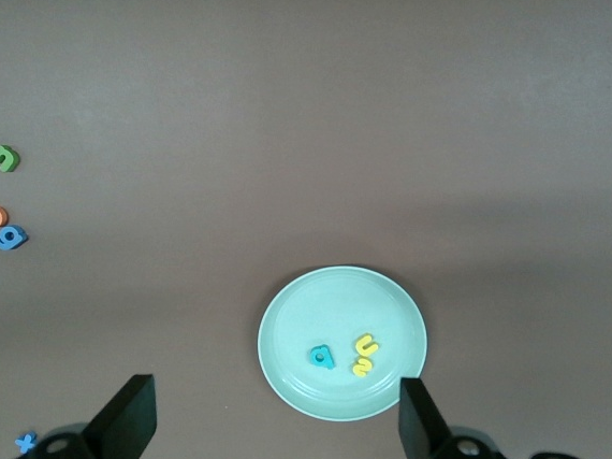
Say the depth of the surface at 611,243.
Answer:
475 millimetres
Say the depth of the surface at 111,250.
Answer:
494 millimetres
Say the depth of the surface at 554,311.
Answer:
494 millimetres
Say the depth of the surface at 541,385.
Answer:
514 millimetres
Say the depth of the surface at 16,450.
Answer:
554 millimetres
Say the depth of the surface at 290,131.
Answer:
460 millimetres
